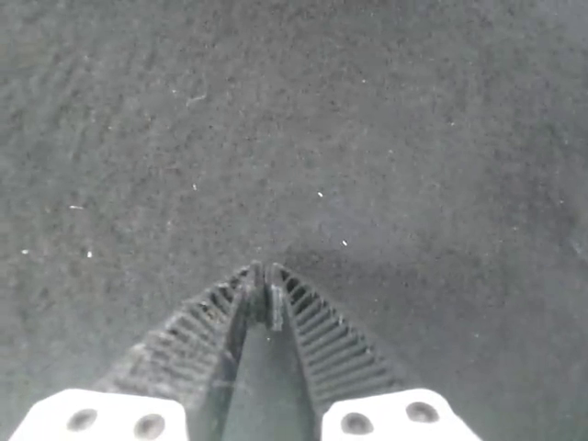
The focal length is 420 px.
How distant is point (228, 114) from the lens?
137 millimetres

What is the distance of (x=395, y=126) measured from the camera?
0.141 meters

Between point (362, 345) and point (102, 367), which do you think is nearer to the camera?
point (362, 345)

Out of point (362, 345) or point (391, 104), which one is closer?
point (362, 345)

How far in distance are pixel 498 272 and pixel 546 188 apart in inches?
1.33

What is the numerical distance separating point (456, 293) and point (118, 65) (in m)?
0.133

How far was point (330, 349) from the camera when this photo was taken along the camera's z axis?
0.095 m

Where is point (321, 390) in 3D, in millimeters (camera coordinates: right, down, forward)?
(7, 36, 85)

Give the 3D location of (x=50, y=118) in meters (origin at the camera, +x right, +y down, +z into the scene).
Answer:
(-0.075, -0.030, 0.132)

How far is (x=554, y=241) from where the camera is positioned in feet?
0.471

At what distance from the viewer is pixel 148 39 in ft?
0.446

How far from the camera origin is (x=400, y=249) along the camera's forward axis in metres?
0.140

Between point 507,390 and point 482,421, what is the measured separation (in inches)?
0.51

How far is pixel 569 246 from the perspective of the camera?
14.4 centimetres

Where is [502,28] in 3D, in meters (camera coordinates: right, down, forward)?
(0.074, -0.065, 0.146)

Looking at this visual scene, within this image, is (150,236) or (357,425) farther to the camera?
(150,236)

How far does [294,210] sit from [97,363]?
78 millimetres

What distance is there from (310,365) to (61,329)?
8.6 centimetres

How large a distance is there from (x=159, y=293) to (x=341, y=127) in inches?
3.16

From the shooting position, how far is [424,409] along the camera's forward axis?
0.261 ft

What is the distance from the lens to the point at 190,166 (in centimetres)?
13.5
